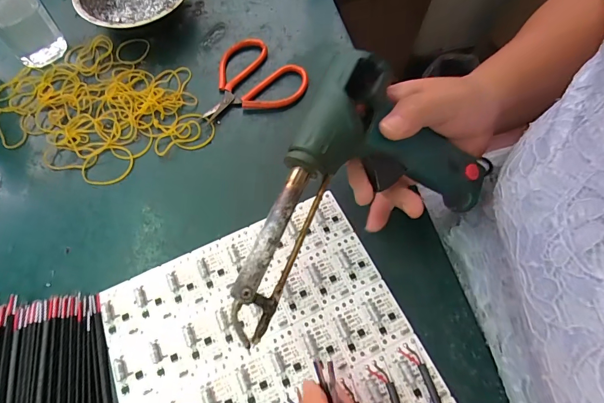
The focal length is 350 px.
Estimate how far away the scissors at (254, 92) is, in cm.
36.6
